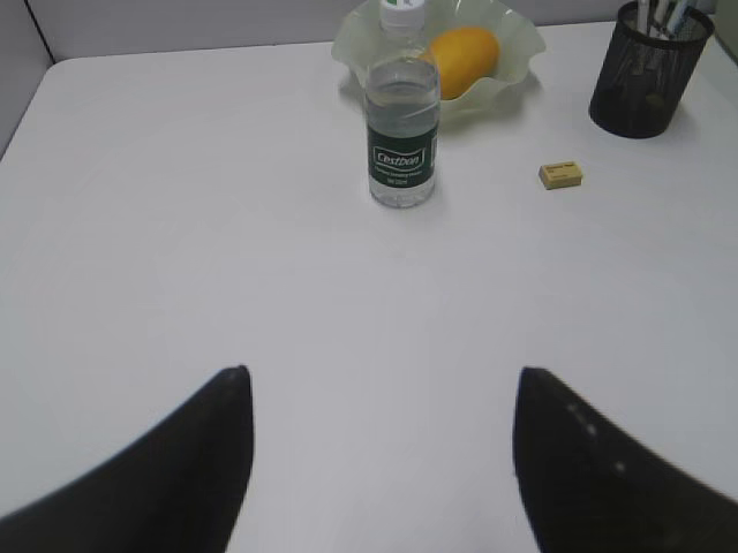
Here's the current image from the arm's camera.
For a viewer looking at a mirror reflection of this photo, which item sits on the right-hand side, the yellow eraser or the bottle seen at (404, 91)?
the bottle
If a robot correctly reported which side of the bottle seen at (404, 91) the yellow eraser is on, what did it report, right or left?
right
